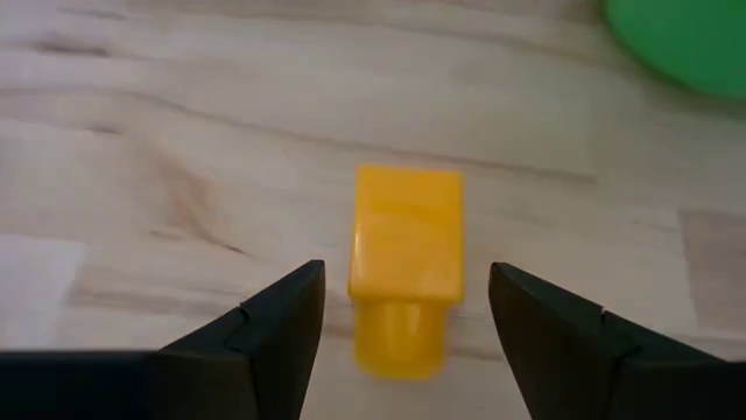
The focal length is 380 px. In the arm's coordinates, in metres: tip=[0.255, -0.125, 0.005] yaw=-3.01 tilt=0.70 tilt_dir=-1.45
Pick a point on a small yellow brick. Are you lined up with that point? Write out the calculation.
Small yellow brick: at (406, 263)
Spot straight below the gripper: (410, 275)
Gap right in the image ≈ -0.002 m
Gap up in the image ≈ 0.003 m
Image right, in the arm's axes = (cos(yaw), sin(yaw)) = (cos(-3.01), sin(-3.01)) = (-0.991, -0.131)
Image up, in the arm's axes = (-sin(yaw), cos(yaw)) = (0.131, -0.991)
Move = gap right * image right + gap up * image up = -0.002 * (-0.991, -0.131) + 0.003 * (0.131, -0.991) = (0.002, -0.003) m
Goal = tip + move = (0.255, -0.125) + (0.002, -0.003) = (0.257, -0.128) m
Length of the move = sqrt(0.002^2 + (-0.003)^2) = 0.004 m
Lined up (within 0.02 m)? 0.004 < 0.02, so yes
